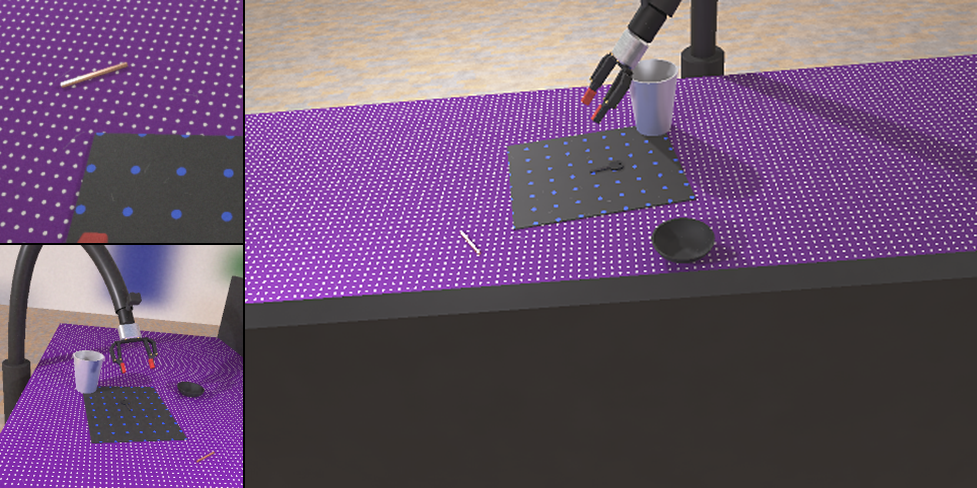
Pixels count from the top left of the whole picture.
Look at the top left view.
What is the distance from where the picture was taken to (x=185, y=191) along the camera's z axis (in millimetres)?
313

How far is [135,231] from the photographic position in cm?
30.1

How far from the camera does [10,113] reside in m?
0.399

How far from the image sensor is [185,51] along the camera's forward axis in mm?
406

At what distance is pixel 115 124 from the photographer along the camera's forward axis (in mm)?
368

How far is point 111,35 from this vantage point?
0.440m
